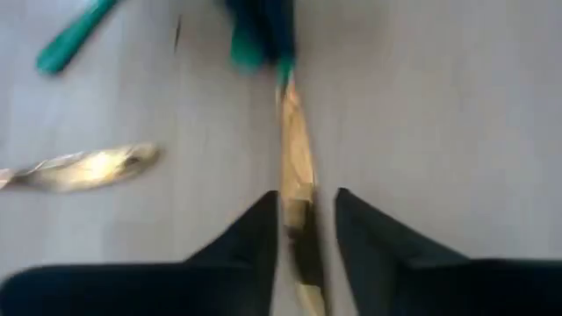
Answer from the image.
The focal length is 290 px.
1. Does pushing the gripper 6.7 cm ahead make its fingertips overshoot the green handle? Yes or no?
No
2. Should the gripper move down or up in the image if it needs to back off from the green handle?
Down
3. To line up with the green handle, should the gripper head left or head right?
Left
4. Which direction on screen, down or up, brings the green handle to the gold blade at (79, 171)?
Down
